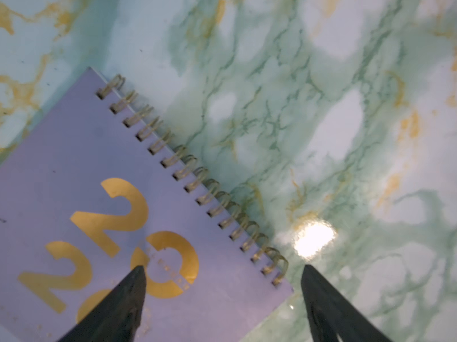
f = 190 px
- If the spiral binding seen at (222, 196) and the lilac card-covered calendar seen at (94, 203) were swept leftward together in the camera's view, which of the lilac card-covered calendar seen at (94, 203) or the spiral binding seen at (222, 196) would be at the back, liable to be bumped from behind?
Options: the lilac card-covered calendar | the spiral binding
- the spiral binding
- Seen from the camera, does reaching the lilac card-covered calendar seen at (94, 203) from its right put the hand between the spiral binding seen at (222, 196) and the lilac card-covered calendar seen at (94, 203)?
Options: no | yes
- yes
